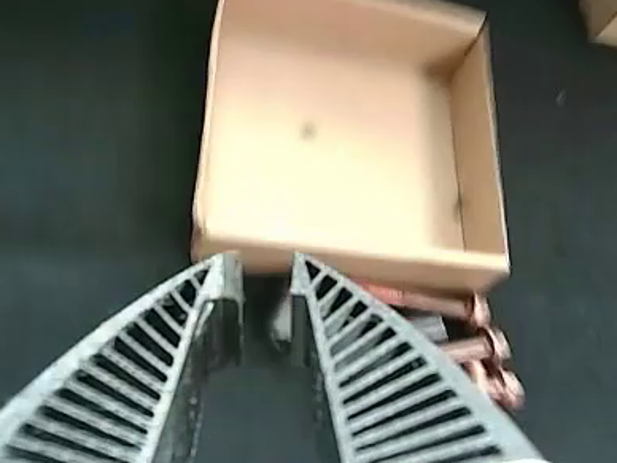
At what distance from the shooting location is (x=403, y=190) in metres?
0.387

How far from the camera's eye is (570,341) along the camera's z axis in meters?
0.390

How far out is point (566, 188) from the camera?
428 mm

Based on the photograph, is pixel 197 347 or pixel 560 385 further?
pixel 560 385

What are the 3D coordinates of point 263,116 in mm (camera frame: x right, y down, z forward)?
(-24, -60, 376)

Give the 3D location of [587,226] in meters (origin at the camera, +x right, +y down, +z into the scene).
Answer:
(0.161, -0.003, 0.422)

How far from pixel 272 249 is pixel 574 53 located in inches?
10.88

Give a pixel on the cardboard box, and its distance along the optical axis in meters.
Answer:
(344,258), 0.330 meters

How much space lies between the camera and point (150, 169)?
0.349 m

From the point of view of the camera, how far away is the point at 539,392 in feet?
1.225

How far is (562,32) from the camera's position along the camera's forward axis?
47.8 centimetres

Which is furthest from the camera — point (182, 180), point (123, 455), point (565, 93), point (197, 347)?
point (565, 93)

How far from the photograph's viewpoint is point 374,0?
37.9 cm

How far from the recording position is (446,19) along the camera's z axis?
15.43 inches

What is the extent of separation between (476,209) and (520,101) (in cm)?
9.8

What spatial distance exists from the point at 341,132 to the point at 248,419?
15.6cm

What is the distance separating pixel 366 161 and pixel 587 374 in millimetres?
159

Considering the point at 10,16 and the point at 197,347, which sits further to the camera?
the point at 10,16
